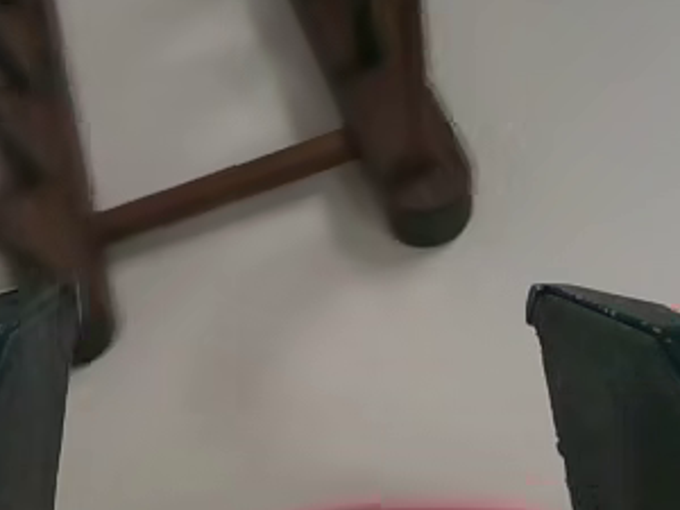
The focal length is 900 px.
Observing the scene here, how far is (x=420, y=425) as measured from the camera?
19.9cm

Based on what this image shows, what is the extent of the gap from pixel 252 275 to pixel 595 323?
0.136 m

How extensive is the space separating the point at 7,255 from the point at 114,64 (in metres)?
0.085

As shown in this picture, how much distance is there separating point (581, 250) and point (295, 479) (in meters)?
0.084

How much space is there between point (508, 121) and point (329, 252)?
0.057m

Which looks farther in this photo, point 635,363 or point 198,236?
point 198,236

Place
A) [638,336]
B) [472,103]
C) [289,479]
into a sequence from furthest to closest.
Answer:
[472,103] > [289,479] > [638,336]

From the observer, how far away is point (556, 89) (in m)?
0.236

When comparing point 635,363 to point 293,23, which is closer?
point 635,363

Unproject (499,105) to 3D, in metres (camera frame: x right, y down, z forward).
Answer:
(0.041, -0.039, 0.236)

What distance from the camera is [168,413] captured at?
0.208 meters

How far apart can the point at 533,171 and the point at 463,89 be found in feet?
0.101

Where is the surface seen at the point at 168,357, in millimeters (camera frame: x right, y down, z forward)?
(-42, 25, 215)

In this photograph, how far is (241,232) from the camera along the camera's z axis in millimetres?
229

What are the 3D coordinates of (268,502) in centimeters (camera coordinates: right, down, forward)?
(-1.6, 5.3, 19.4)

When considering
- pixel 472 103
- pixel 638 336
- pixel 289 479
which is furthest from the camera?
pixel 472 103

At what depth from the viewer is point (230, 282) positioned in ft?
0.731

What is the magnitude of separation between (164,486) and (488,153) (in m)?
0.113

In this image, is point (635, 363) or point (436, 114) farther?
point (436, 114)

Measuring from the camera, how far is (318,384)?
0.678ft

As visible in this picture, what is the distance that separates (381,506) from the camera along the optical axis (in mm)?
190

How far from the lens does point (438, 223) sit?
0.212m

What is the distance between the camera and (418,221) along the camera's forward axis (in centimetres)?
21.0
